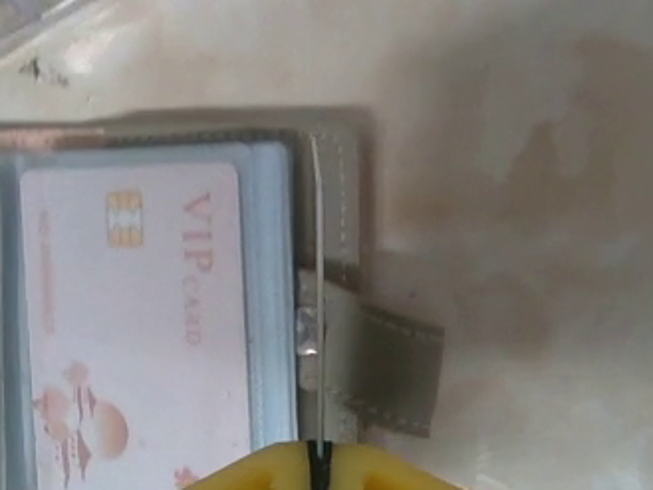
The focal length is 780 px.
how far between the surface at [542, 193] and the surface at [473, 298]
About 1.0in
Tell me the distance between the surface at [598, 439] and the surface at [449, 266].
About 1.7in
What is the distance between the camera and the surface at [614, 123]?
About 5.6in
Compute the depth of the surface at [447, 258] in camera coordinates.
About 6.1in
